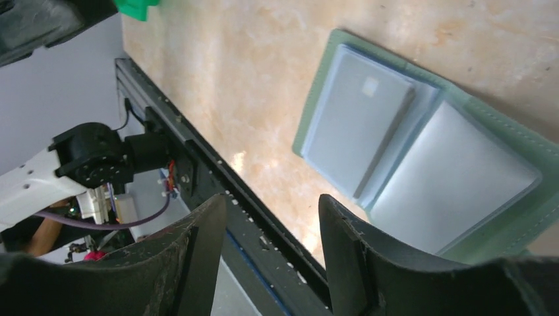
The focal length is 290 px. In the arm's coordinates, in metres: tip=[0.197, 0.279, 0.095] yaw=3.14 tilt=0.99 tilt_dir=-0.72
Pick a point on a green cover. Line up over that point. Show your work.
Green cover: at (501, 238)
Spot straight below the gripper: (355, 169)
Gap right in the image ≈ 0.087 m
Gap up in the image ≈ -0.014 m
Image right, in the arm's axes = (cos(yaw), sin(yaw)) = (cos(3.14), sin(3.14)) = (-1.000, 0.002)
Image up, in the arm's axes = (-sin(yaw), cos(yaw)) = (-0.002, -1.000)
Move = gap right × image right + gap up × image up = 0.087 × (-1.000, 0.002) + (-0.014) × (-0.002, -1.000) = (-0.087, 0.014) m
Target = tip + move = (0.197, 0.279) + (-0.087, 0.014) = (0.110, 0.293) m
Length of the move = √((-0.087)² + 0.014²) = 0.088 m
Lined up to begin with (within 0.02 m)? 0.088 ≥ 0.02, so no
